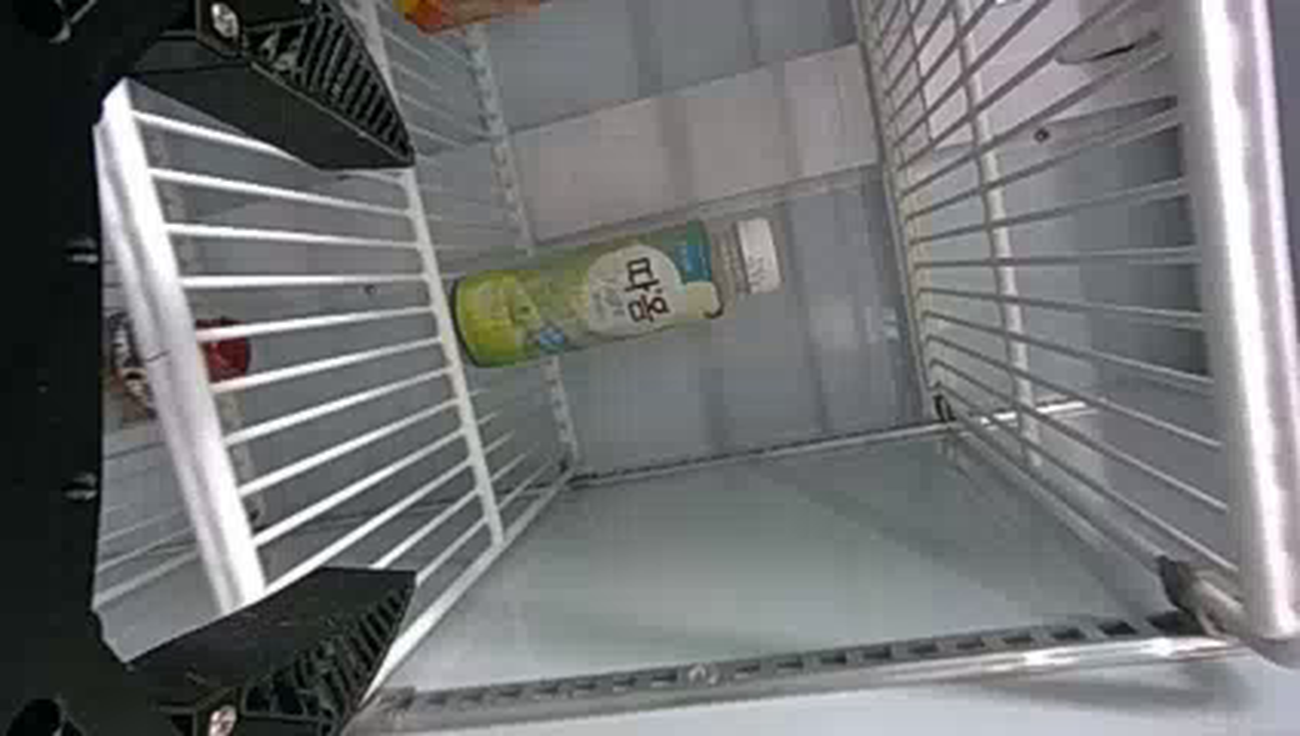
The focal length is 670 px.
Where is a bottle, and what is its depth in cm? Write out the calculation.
Location: (630, 286)
Opposite edges: (459, 326), (773, 255)
Span in the image = √((773 − 459)² + (326 − 255)²) = 322 px
Real span ≈ 17.3 cm
Distance from the camera = focal length × real span ÷ span in the image = 670 × 17.3 ÷ 322 = 36.0 cm
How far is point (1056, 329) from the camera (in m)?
0.48
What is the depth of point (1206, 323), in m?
0.15
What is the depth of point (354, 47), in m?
0.15
